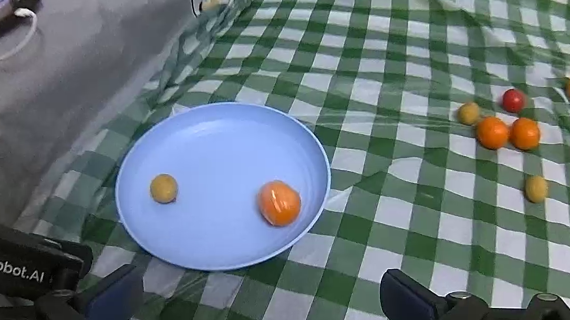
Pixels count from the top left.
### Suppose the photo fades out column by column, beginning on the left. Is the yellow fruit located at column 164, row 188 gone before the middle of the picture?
yes

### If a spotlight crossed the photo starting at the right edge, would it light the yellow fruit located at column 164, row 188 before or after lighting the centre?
after

